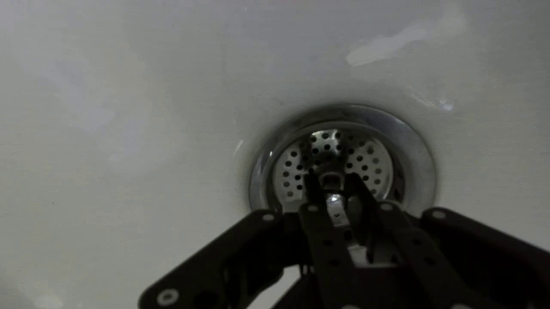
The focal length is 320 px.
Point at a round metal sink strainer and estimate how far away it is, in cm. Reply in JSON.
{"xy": [342, 140], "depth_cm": 18.1}
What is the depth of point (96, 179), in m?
0.188
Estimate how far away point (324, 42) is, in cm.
15.9
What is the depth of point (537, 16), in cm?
15.2
